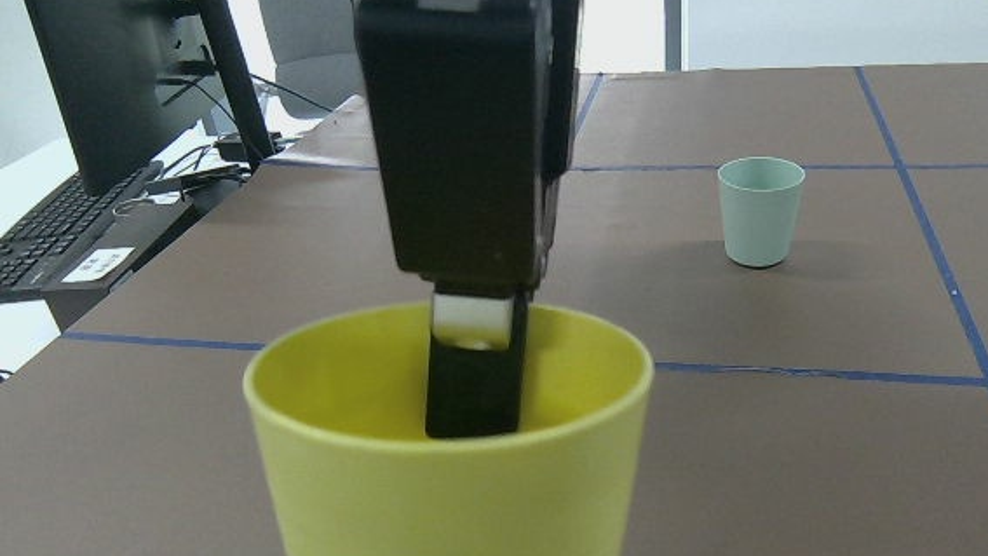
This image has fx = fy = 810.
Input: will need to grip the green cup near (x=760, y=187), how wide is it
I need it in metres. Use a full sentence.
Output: Measured across, the green cup near (x=760, y=187) comes to 0.067 metres.
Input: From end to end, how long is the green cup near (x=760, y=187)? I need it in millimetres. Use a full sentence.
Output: Along its longest axis, the green cup near (x=760, y=187) measures 105 millimetres.
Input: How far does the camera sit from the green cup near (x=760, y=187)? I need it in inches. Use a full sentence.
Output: The green cup near (x=760, y=187) lies at roughly 30.4 inches from the camera.
